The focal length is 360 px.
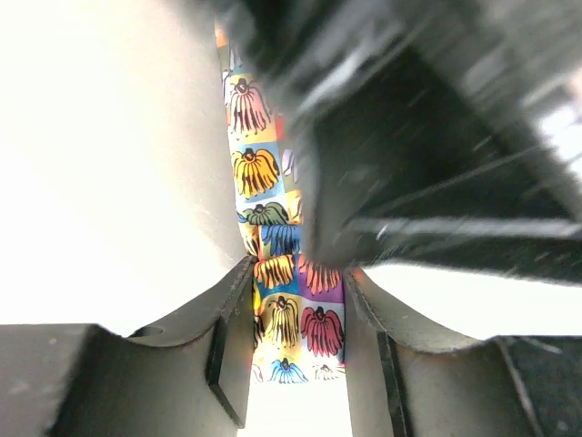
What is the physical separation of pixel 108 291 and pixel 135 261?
20 millimetres

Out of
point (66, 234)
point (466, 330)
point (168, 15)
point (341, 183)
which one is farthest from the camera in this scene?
point (466, 330)

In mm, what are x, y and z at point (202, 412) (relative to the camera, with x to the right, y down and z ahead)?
(-18, 38, 69)

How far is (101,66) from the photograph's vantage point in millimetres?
123

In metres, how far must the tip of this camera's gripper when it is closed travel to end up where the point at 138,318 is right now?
0.08

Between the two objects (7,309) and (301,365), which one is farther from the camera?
(7,309)

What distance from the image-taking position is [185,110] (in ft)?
0.42

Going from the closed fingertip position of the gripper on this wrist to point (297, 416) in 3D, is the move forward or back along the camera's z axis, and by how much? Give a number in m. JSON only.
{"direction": "forward", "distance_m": 0.032}

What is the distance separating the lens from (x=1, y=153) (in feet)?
0.43

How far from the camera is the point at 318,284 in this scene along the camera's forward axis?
0.13 m

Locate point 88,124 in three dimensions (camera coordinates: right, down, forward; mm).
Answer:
(-76, -35, 130)

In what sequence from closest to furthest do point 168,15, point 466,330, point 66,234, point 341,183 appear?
1. point 341,183
2. point 168,15
3. point 66,234
4. point 466,330

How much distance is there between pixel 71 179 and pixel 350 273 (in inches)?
4.40

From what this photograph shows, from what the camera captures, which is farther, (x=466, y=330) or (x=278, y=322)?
(x=466, y=330)

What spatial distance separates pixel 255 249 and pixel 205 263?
2.8 cm

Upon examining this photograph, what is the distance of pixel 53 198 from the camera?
13.8 cm

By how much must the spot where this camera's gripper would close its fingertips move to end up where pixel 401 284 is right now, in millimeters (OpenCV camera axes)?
(46, 10, 8)

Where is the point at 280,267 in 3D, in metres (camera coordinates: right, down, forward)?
(-0.006, 0.018, 0.130)

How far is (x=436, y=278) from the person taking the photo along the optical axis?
15.7 centimetres

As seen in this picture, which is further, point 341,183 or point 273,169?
point 273,169

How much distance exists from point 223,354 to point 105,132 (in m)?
0.10

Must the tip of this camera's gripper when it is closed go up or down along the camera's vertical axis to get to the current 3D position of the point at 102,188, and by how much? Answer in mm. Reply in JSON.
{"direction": "up", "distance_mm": 31}

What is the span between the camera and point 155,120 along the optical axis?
13.0 centimetres

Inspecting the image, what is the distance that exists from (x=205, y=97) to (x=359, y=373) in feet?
0.34

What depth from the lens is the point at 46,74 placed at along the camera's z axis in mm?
123

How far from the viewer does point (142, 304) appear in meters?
0.16

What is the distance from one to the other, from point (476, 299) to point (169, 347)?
15.0 cm
